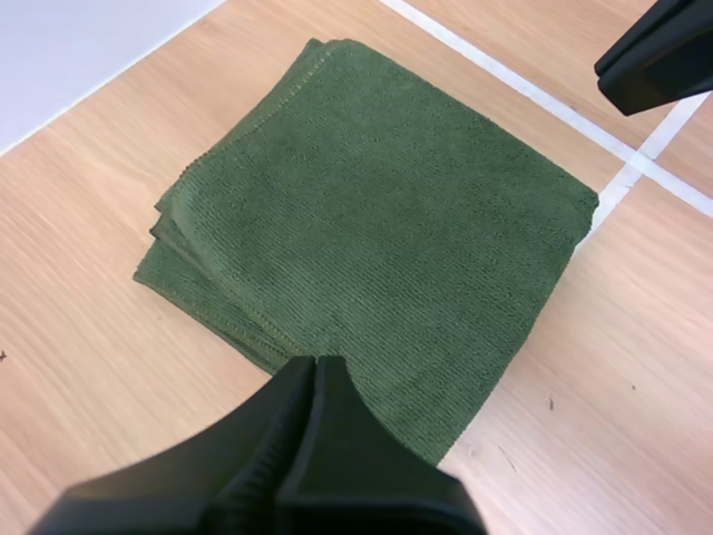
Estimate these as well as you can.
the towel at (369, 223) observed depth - 9 in.
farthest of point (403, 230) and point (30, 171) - Point (30, 171).
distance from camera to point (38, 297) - 10 in.
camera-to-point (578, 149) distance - 11 in.
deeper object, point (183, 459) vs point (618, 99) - Point (618, 99).
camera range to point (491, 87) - 12 in.
